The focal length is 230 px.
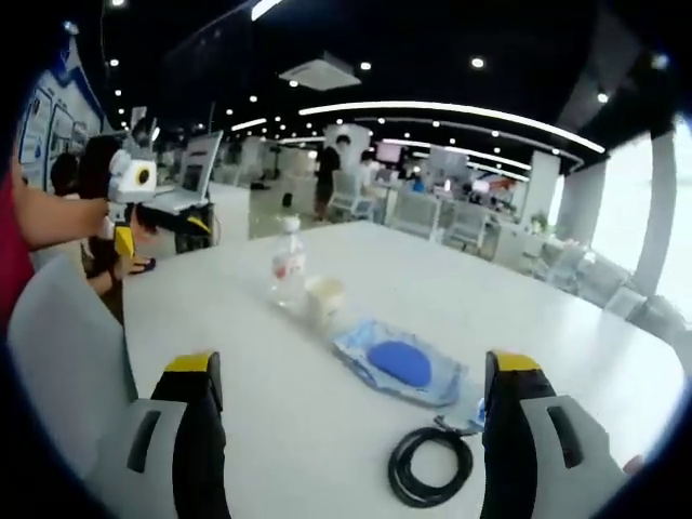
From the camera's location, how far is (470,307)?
53.3cm

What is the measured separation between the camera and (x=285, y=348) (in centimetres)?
33.7

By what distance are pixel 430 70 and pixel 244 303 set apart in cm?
359.6

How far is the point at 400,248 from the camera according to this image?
0.93m

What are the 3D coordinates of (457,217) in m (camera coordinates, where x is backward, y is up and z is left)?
(-2.883, 0.509, -1.464)

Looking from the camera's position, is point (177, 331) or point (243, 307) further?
point (243, 307)

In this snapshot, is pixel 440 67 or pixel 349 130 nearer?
pixel 440 67

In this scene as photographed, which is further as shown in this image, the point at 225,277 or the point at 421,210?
the point at 421,210

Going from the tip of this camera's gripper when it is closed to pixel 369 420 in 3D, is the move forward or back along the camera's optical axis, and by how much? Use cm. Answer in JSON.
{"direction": "forward", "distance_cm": 10.8}

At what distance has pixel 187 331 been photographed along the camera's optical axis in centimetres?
30.9

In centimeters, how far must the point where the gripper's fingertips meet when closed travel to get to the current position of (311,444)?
18.1

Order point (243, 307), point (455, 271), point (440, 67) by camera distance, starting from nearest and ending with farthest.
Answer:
point (243, 307) < point (455, 271) < point (440, 67)

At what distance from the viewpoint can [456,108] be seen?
127.63 inches

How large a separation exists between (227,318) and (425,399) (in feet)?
1.18

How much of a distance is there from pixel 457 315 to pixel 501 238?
265.4 centimetres

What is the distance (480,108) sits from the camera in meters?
2.97

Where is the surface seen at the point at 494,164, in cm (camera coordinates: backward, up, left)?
(-440.2, 215.2, -342.7)

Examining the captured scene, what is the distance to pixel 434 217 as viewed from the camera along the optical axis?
7.160 ft

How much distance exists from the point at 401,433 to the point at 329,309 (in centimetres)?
22.7

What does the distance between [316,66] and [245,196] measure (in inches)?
83.96

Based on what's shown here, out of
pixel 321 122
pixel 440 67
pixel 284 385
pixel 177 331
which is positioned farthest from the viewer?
pixel 321 122

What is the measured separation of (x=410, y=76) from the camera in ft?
8.72

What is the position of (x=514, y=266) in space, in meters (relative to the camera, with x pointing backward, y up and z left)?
(-2.459, -0.151, -2.135)

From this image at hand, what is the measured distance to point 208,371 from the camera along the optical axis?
7.4cm

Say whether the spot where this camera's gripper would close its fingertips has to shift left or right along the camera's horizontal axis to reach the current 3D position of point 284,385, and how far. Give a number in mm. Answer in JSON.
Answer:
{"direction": "left", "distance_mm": 101}

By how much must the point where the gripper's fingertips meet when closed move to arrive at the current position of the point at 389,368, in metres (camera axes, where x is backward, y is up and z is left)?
(-0.187, -0.116, -0.047)

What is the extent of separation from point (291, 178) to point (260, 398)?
5202mm
